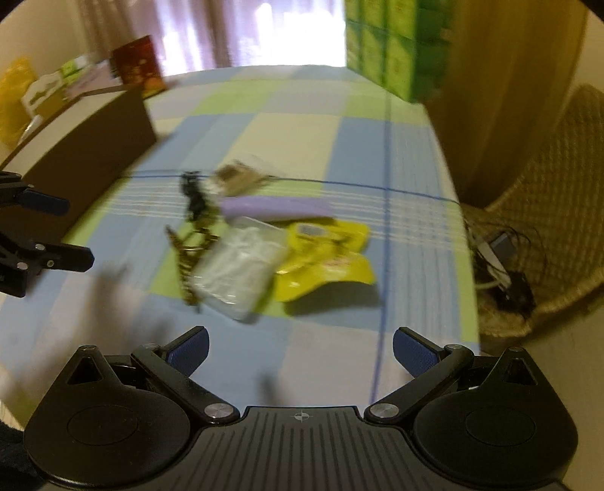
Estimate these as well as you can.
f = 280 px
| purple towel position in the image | not in the image |
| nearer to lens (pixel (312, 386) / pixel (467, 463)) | pixel (467, 463) |
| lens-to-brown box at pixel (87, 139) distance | 292 millimetres |
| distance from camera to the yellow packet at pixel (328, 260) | 234 millimetres |
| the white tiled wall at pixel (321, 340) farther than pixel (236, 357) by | can't see any white tiled wall |
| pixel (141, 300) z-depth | 253 millimetres |
